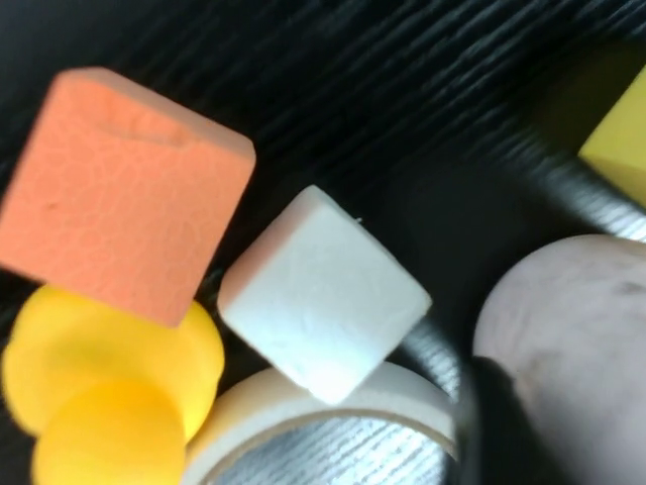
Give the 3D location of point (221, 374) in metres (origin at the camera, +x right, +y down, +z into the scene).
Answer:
(-0.029, 0.035, 0.169)

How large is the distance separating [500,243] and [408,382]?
0.05 metres

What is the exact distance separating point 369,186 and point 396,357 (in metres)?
0.05

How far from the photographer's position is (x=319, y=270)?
0.14 metres

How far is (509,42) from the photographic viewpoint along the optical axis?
0.16m

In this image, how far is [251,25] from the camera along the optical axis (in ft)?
0.50

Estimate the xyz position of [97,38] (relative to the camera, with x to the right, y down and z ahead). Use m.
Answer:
(-0.054, -0.050, 0.147)

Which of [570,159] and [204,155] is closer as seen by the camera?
[204,155]

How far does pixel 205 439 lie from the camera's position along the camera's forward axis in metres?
0.16

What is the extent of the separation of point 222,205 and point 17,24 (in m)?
0.07

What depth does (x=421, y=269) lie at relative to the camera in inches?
6.88

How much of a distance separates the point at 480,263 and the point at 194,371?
85mm

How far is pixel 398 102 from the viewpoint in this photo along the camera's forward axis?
0.529ft

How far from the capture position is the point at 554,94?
6.59 inches

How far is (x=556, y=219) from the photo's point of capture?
0.18 meters

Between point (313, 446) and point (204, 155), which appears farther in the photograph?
point (313, 446)

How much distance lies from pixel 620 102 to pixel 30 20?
0.15 meters

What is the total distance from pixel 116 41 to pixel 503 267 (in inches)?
4.64

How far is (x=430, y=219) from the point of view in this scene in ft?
0.56

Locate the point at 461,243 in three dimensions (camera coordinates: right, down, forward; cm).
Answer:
(3.9, -0.2, 17.6)
